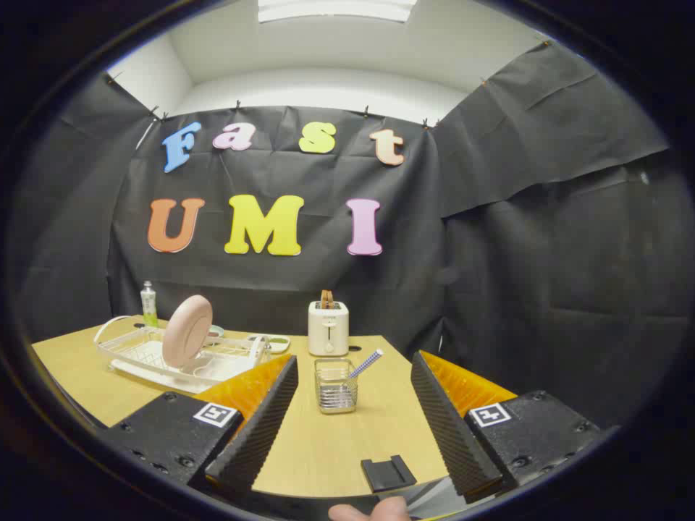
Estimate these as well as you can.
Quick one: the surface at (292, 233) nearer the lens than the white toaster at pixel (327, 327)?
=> nope
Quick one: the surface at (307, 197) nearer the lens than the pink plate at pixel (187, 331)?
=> nope
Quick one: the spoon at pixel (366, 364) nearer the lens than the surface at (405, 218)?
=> yep
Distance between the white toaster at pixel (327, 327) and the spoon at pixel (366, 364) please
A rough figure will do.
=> That's roughly 29 cm.
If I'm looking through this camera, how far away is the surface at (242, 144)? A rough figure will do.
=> Roughly 102 cm.
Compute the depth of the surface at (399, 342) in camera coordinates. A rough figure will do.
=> Looks like 106 cm.
